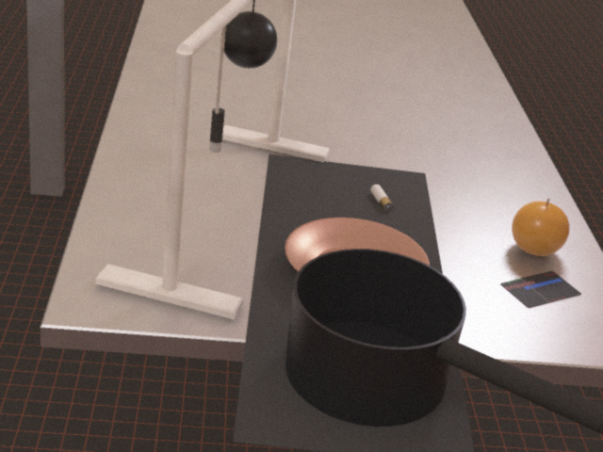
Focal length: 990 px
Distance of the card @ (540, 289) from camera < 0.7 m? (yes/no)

no

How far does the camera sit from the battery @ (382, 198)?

1.314 m

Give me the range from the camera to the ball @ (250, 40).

1.139 m

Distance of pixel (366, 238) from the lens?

1.222 m

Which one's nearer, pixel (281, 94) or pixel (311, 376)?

pixel (311, 376)

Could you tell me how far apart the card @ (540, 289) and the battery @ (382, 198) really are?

0.246 m

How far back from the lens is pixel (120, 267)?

1.102 m

